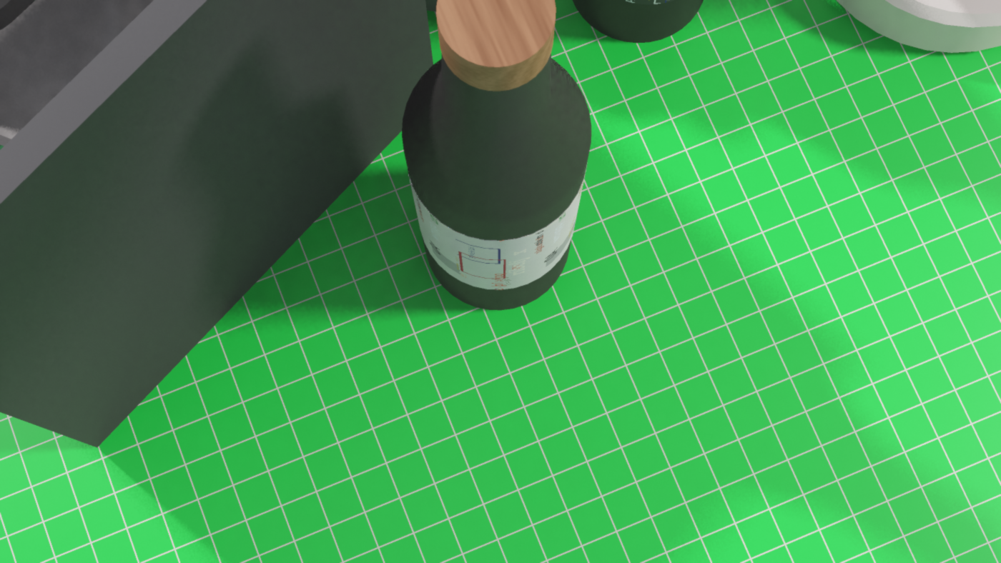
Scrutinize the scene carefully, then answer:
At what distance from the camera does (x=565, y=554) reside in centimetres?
54.9

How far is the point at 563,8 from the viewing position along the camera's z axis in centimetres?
59.9

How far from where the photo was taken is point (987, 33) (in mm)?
572

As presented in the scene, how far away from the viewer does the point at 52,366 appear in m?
0.458

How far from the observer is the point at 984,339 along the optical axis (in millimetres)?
568

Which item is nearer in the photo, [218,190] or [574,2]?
[218,190]

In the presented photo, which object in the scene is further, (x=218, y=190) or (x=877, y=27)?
(x=877, y=27)

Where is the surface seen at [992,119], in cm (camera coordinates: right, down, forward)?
(20.6, -6.8, 58.8)

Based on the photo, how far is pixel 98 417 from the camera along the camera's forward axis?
532mm

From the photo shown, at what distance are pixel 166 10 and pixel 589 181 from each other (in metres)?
0.253

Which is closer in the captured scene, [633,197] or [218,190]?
[218,190]

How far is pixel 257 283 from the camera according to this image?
573 millimetres

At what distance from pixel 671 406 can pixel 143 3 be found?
0.836 feet

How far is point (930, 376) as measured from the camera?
56.4 cm

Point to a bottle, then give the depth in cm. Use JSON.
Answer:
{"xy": [496, 153], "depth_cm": 40.6}

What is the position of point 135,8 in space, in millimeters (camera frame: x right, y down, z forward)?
(-120, -89, 460)

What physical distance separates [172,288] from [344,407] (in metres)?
0.097
